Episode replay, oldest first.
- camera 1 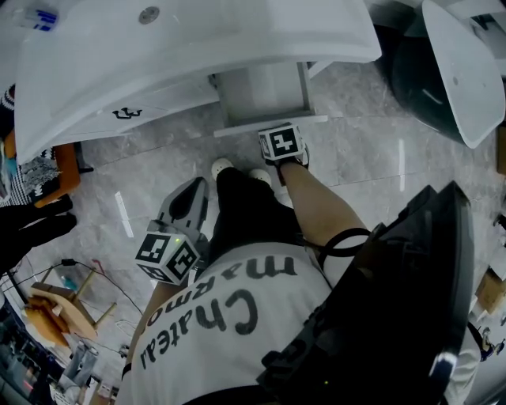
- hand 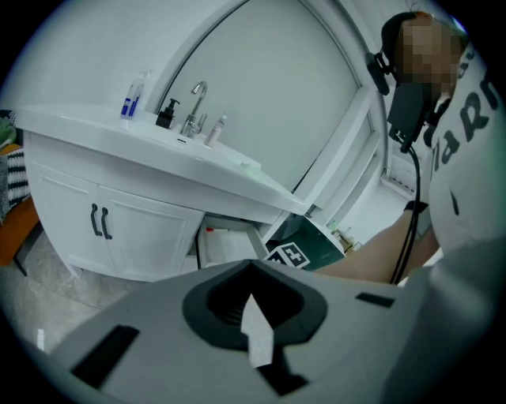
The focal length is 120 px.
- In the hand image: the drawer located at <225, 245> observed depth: 466 millimetres
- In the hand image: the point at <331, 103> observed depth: 958 millimetres
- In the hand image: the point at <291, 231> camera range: 1116 millimetres
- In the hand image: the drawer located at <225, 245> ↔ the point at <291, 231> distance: 824 millimetres
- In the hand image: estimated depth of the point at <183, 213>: 307 millimetres
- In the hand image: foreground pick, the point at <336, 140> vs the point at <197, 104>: The point at <197, 104>
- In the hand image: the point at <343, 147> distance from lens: 1146 millimetres
